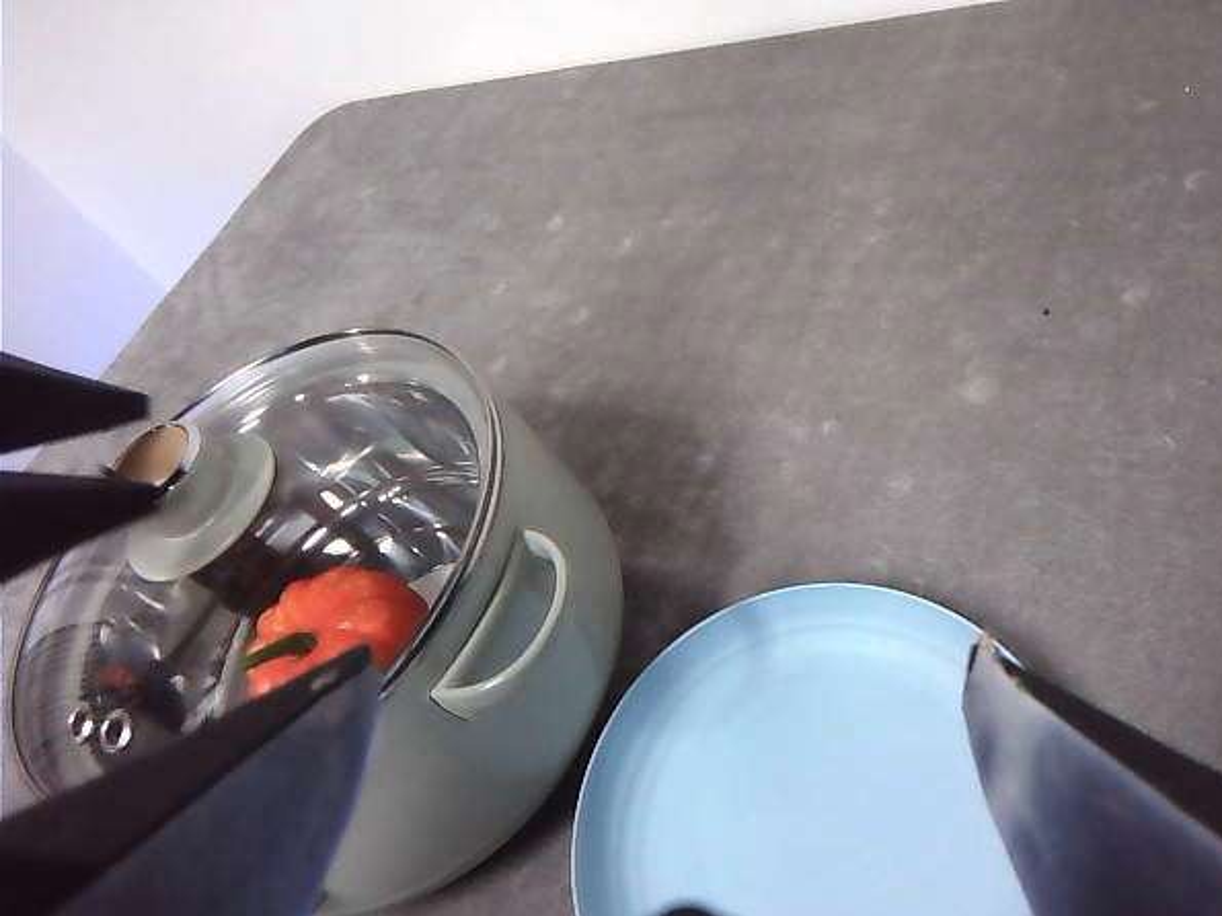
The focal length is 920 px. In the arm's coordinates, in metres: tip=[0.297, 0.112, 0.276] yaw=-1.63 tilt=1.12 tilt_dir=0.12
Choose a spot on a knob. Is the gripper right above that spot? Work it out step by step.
Knob: pixel (206, 504)
Going straight down, the gripper lands: below the picture
Gap right in the picture ≈ -0.215 m
Gap up in the picture ≈ 0.156 m
Picture right, in the arm's axes = (cos(yaw), sin(yaw)) = (cos(-1.63), sin(-1.63)) = (-0.059, -0.998)
Picture up, in the arm's axes = (-sin(yaw), cos(yaw)) = (0.998, -0.059)
Move = gap right · picture right + gap up · picture up = -0.215 · (-0.059, -0.998) + 0.156 · (0.998, -0.059) = (0.168, 0.205) m
New position = tip + move = (0.297, 0.112) + (0.168, 0.205) = (0.465, 0.317) m
Distance to move = √(0.168² + 0.205²) = 0.265 m
Lined up (within 0.02 m)? 0.265 ≥ 0.02, so no
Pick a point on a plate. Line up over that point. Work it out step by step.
Plate: pixel (802, 783)
Going straight down, the gripper lands: below the picture
Gap right in the picture ≈ -0.033 m
Gap up in the picture ≈ 0.093 m
Picture right, in the arm's axes = (cos(yaw), sin(yaw)) = (cos(-1.63), sin(-1.63)) = (-0.059, -0.998)
Picture up, in the arm's axes = (-sin(yaw), cos(yaw)) = (0.998, -0.059)
Move = gap right · picture right + gap up · picture up = -0.033 · (-0.059, -0.998) + 0.093 · (0.998, -0.059) = (0.095, 0.027) m
New position = tip + move = (0.297, 0.112) + (0.095, 0.027) = (0.392, 0.139) m
Distance to move = √(0.095² + 0.027²) = 0.099 m
Lined up to begin with (within 0.02 m)? 0.099 ≥ 0.02, so no
